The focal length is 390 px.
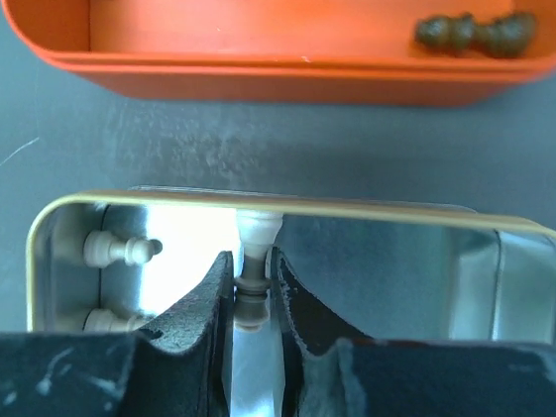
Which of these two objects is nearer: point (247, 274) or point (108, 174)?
point (247, 274)

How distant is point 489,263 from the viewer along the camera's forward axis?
0.174 metres

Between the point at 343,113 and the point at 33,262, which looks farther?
the point at 343,113

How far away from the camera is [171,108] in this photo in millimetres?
177

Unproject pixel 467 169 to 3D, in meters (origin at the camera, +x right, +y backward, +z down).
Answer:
(0.084, -0.173, -0.017)

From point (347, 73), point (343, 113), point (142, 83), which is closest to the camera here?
point (347, 73)

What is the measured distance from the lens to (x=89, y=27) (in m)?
0.173

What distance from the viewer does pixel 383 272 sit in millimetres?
176

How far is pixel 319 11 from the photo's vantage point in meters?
0.168

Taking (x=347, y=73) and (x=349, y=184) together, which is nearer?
(x=347, y=73)

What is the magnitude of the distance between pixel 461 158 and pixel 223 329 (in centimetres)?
13.8

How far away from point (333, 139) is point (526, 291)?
3.79 inches

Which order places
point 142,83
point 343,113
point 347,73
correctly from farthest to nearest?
point 343,113, point 142,83, point 347,73

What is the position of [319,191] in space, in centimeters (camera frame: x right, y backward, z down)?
(1.9, -17.7, -0.8)

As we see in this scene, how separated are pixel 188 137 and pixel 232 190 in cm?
3.2

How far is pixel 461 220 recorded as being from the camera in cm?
11.8

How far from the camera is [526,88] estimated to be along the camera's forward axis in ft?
0.557

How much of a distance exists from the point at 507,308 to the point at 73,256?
0.588ft

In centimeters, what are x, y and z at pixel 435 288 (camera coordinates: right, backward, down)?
(7.1, -17.6, 3.6)

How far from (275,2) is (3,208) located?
16.2 centimetres

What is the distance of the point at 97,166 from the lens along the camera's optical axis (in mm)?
182

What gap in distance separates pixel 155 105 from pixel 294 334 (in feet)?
0.452

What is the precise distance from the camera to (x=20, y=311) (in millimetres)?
190
